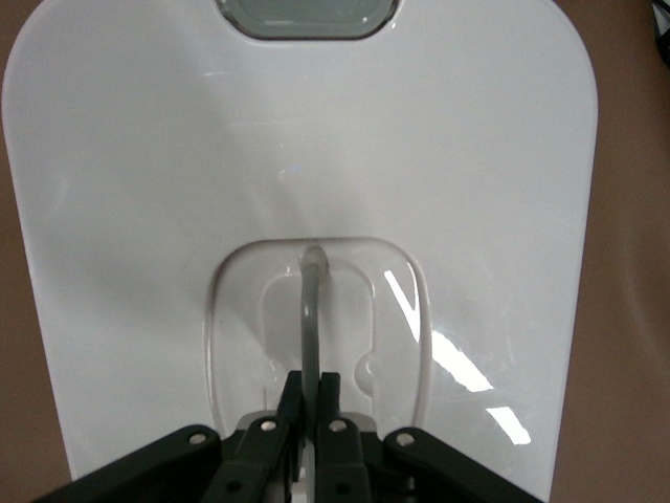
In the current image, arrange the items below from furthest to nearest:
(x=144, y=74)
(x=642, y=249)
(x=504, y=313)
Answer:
1. (x=642, y=249)
2. (x=504, y=313)
3. (x=144, y=74)

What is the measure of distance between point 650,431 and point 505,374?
48.5 cm

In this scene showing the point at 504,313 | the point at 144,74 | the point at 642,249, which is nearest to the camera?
the point at 144,74

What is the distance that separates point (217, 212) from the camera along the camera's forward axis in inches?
6.25

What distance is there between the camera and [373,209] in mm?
161

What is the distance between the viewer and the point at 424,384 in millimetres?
175

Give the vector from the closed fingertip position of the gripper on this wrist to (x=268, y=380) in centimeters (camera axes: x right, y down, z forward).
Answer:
(-1.9, -0.9, 0.9)

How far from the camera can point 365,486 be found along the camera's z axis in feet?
0.285

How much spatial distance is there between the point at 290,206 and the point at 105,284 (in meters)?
0.081

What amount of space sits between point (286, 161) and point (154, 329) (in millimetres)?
88

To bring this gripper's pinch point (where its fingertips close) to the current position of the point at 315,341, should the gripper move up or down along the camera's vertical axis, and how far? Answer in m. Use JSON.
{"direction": "up", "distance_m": 0.033}

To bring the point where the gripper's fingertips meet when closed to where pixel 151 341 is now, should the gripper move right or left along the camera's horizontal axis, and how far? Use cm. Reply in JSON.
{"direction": "left", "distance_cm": 6.7}

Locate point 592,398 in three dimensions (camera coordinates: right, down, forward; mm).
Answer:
(311, 175, 493)

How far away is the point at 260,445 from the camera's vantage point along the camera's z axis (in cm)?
10.8

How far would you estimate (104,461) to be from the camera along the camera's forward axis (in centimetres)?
17.9

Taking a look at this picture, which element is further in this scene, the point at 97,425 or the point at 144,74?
the point at 97,425

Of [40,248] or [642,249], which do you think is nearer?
[40,248]

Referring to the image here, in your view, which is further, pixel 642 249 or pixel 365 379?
pixel 642 249

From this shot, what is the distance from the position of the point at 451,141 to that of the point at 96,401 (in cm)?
18.3

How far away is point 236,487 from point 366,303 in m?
0.095

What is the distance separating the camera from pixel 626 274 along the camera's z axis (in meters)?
0.466

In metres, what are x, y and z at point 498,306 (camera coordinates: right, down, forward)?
(0.067, 0.021, 0.170)

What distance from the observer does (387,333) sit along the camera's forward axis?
6.75 inches

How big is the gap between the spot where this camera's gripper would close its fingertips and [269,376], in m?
0.023

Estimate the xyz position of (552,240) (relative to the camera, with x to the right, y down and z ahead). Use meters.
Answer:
(0.088, -0.006, 0.166)

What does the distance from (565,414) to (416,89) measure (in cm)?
49.8

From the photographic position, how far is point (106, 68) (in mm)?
143
